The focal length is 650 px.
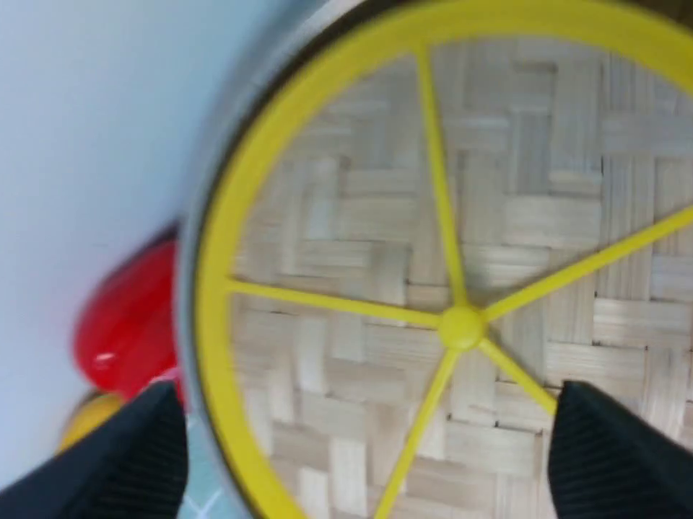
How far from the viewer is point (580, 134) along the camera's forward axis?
204 millimetres

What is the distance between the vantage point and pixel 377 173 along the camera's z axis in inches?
9.36

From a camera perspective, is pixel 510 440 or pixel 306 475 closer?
pixel 510 440

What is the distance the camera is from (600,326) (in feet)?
0.660

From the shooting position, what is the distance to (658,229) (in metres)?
0.194

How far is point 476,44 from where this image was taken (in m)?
0.217

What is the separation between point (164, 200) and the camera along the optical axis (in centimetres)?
32.2

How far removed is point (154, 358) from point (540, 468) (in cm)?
17.5

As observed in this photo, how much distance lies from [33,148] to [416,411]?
0.175 m

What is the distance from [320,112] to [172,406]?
158mm

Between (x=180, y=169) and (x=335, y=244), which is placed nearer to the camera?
(x=335, y=244)

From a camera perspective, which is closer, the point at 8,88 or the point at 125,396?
the point at 8,88

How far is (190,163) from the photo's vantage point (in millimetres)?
318

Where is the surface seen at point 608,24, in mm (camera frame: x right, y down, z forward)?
(79, -72, 199)

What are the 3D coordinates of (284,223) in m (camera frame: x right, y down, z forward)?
(-0.024, -0.014, 0.254)

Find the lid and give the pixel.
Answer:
(538, 217)

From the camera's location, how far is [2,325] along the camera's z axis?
0.296 meters

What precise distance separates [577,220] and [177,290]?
16.1 cm
